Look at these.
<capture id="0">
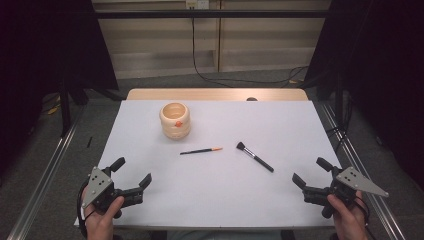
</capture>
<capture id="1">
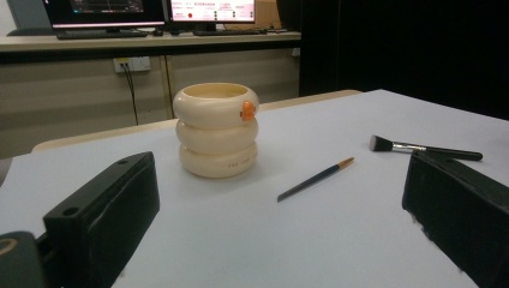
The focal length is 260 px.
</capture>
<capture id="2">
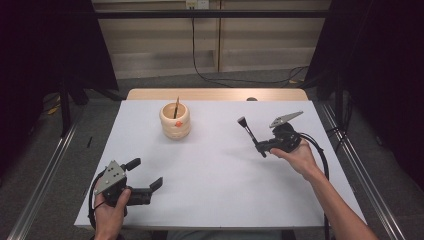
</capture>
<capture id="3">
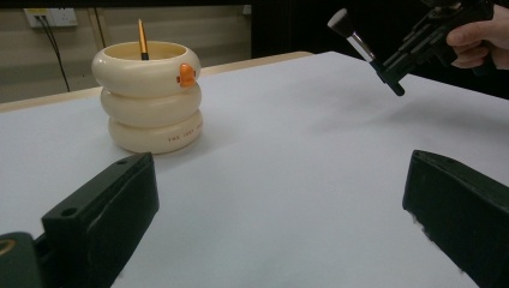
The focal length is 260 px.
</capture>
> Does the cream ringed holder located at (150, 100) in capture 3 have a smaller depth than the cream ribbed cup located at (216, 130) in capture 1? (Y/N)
Y
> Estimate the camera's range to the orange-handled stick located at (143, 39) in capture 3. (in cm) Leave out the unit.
28.5
